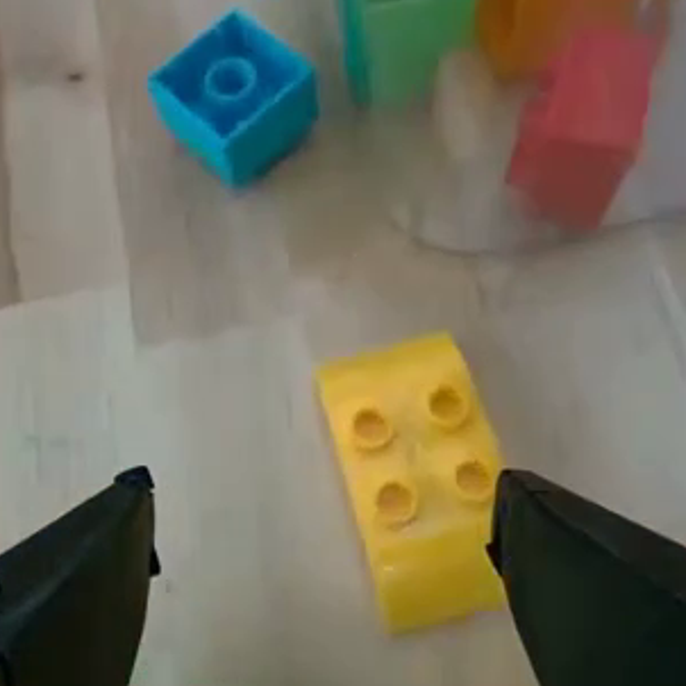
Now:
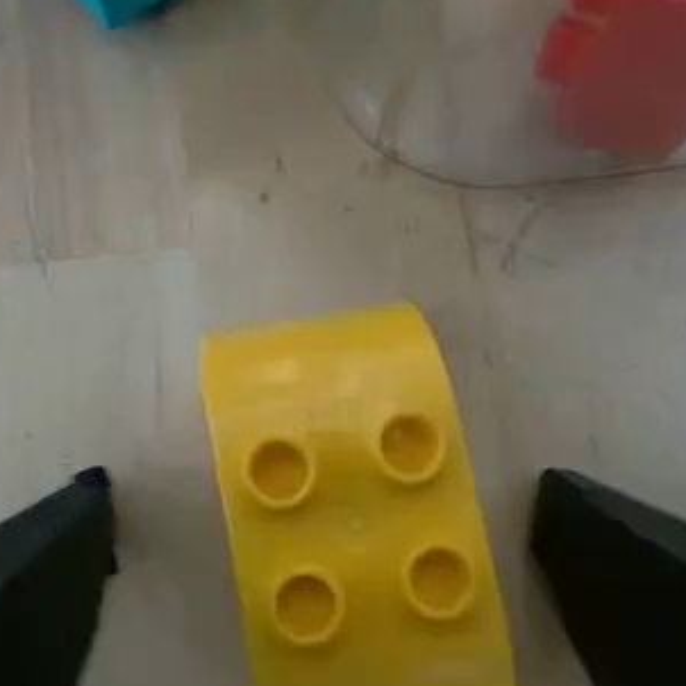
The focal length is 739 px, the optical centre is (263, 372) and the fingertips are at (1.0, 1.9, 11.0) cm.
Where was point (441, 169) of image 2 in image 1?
[455, 245]
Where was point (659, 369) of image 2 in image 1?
[614, 360]
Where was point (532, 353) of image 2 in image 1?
[528, 356]
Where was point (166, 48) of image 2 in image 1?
[270, 196]
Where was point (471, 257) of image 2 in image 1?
[481, 302]
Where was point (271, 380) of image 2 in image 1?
[360, 378]
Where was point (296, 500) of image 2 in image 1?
[383, 442]
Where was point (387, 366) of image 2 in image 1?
[431, 364]
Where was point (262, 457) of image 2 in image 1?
[359, 420]
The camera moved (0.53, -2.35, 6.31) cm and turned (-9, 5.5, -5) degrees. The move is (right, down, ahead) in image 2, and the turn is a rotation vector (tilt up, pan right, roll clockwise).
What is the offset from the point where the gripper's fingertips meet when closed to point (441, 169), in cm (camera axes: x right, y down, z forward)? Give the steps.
Match in image 1: (455, 245)
Lens distortion: small
With the camera's turn undone = (455, 245) rotated by (9, -5.5, 5) degrees = (402, 140)
Disparity in x = 402 - 441 = -39 px
Pixels from centre = 402 - 263 = 139 px
Depth = (focal length × move right - pixels from centre × move ahead) / disparity = (739 × 0.53 - 139 × 6.31) / (-39) = (391.67 - 877.09) / (-39) = -485.42 / (-39) = 12.4 cm
Right of the camera = (x - centre x) × depth / focal length = (441 - 263) × 12.4 / 739 = 3.0 cm
Down from the camera = (y - centre y) × depth / focal length = (169 - 372) × 12.4 / 739 = -3.4 cm
Offset = (right, down, depth) - fingertips = (3.0, -3.4, 12.4) - (1.0, 1.9, 11.0) = (2.0, -5.3, 1.4) cm
Would the fingertips close on that exact spot? no
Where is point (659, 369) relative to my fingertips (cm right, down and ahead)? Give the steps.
Match in image 1: (614, 360)
Lens distortion: small
With the camera's turn undone = (614, 360) rotated by (9, -5.5, 5) degrees = (539, 273)
Disparity in x = 539 - 659 = -120 px
Pixels from centre = 539 - 263 = 276 px
Depth = (focal length × move right - pixels from centre × move ahead) / disparity = (739 × 0.53 - 276 × 6.31) / (-120) = (391.67 - 1741.56) / (-120) = -1349.89 / (-120) = 11.2 cm
Right of the camera = (x - centre x) × depth / focal length = (659 - 263) × 11.2 / 739 = 6.0 cm
Down from the camera = (y - centre y) × depth / focal length = (369 - 372) × 11.2 / 739 = 0.0 cm
Offset = (right, down, depth) - fingertips = (6.0, 0.0, 11.2) - (1.0, 1.9, 11.0) = (5.0, -1.9, 0.2) cm
Would the fingertips close on that exact spot? no
